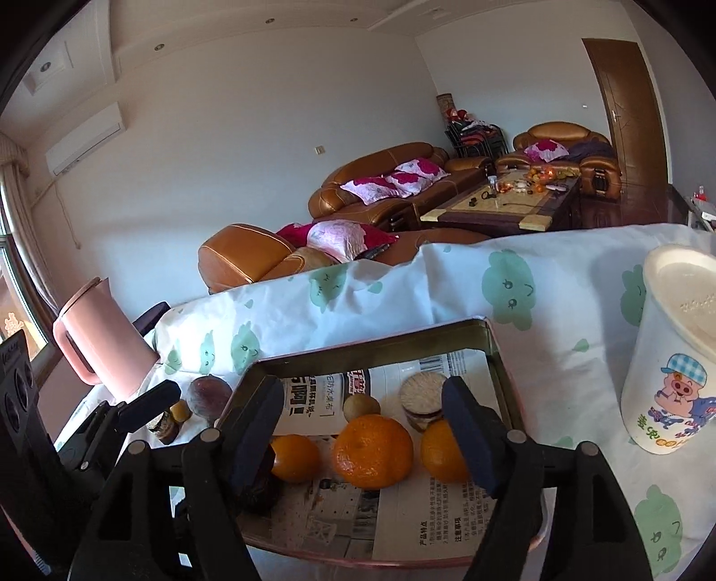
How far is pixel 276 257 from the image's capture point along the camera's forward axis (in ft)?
3.917

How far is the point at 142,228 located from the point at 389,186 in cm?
220.4

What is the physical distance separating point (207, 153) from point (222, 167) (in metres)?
0.206

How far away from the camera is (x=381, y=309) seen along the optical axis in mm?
230

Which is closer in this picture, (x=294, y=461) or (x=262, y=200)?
(x=294, y=461)

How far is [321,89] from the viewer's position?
2309 millimetres

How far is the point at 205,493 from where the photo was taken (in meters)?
0.047

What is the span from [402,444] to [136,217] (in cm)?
256.1

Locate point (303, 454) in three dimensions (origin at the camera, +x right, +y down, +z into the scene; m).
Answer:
(-0.037, 0.093, 0.154)

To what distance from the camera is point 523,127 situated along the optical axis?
8.922ft

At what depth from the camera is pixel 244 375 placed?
215mm

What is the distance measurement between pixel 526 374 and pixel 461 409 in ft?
0.376

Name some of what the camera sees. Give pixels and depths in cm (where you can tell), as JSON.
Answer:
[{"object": "small greenish-brown fruit", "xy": [361, 407], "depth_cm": 18.3}, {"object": "passion fruit", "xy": [209, 399], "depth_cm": 22.4}, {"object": "metal tray", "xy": [501, 353], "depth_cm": 14.0}, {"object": "cloud-print cloth", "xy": [537, 286], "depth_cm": 18.2}, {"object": "lidded cartoon-pig cup", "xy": [671, 367]}]

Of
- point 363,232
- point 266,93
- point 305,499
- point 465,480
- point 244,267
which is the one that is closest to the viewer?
point 465,480

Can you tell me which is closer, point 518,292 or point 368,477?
point 368,477

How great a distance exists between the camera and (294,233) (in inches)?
58.70

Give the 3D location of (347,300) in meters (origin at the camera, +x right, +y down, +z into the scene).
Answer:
(-0.013, -0.007, 0.250)

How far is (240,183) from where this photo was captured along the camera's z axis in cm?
213.4
